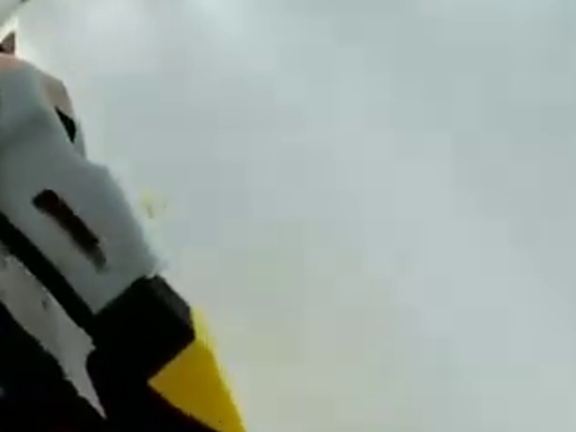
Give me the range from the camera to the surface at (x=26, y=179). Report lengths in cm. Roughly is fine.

roughly 8 cm

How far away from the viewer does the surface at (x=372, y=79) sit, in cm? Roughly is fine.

roughly 20 cm

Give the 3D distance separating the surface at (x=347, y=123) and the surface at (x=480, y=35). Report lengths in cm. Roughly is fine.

roughly 13 cm

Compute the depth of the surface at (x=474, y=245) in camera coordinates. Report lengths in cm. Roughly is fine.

roughly 15 cm

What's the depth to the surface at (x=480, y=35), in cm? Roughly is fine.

roughly 22 cm

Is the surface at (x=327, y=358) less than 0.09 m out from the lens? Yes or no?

no

